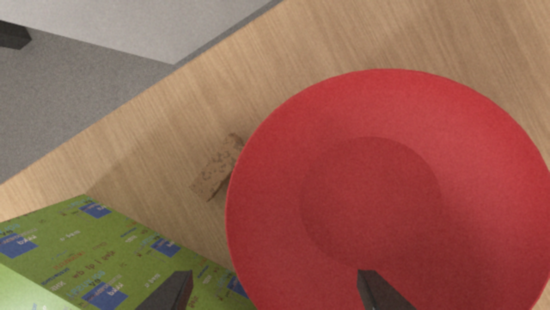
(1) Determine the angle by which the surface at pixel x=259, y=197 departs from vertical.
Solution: Around 45°
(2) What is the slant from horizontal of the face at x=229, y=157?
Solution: Around 0°
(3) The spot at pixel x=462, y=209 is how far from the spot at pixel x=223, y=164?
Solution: Around 16.3 cm
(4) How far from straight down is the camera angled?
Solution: Around 14°
